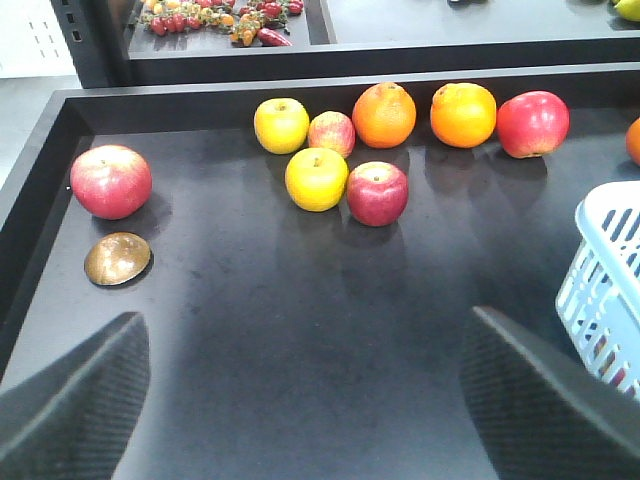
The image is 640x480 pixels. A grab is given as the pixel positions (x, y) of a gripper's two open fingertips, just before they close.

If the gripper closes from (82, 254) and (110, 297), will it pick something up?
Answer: No

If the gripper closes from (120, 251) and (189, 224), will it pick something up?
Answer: No

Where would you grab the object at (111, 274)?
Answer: [[81, 280], [153, 243]]

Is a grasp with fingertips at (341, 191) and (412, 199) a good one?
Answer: Yes

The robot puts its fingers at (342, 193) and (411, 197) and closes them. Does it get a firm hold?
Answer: Yes

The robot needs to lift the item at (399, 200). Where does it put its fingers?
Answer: [[341, 190], [413, 199]]

